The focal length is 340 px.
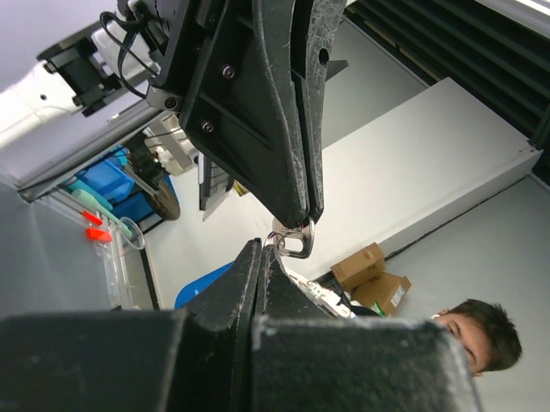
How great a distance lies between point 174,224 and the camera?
2732 millimetres

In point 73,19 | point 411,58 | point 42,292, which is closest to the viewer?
point 73,19

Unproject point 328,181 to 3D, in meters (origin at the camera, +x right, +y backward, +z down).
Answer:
(0.418, -2.550, -0.214)

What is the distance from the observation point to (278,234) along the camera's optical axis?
0.486 feet

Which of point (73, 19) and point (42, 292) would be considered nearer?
point (73, 19)

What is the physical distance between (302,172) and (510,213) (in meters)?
2.762

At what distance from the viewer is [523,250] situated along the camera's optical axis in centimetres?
222.7

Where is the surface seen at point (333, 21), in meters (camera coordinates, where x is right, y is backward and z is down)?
(0.029, -0.158, -0.089)

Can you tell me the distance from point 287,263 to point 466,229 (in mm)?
1295

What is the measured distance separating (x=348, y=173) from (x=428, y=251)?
31.29 inches

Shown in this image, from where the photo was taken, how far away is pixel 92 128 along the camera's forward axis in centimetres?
66.4

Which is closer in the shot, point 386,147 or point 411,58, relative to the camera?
point 386,147

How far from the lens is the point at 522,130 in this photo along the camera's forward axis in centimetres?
232.8

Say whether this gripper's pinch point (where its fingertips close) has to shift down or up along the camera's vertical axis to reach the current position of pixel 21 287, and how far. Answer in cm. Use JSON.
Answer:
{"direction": "down", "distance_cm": 11.5}

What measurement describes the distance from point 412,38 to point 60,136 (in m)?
3.039

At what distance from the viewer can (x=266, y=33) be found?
134mm

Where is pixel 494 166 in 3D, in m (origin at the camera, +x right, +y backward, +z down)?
(1.504, -2.272, -0.292)

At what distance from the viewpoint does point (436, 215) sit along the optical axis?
2.301 meters

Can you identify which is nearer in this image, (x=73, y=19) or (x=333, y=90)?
(x=73, y=19)

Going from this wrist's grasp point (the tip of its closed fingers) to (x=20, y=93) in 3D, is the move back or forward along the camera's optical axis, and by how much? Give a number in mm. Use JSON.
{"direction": "forward", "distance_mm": 242}

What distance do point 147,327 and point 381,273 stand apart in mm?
2442

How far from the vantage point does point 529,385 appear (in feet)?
6.271

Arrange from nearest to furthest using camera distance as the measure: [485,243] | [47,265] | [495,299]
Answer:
[47,265], [495,299], [485,243]

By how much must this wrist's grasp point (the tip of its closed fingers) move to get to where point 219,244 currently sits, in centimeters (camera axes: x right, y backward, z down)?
(-39.7, -239.1, 24.0)

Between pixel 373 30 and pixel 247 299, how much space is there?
3.911m

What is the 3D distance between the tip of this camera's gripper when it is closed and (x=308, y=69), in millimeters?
83

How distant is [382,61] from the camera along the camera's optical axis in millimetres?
3170
